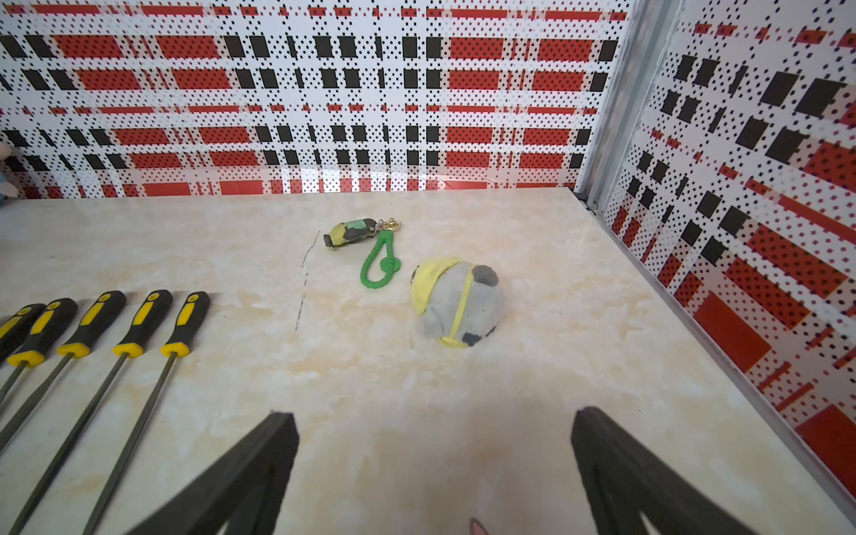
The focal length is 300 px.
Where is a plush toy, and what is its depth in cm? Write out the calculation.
Pixel: (456, 292)
Opposite edges: (412, 302), (504, 302)
Span in the image = 504 − 412 = 92 px
True span ≈ 7.2 cm
Depth = focal length × true span / span in the image = 300 × 7.2 / 92 = 23.5 cm
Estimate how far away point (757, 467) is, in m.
0.19
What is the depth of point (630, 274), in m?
0.32
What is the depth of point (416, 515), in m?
0.17
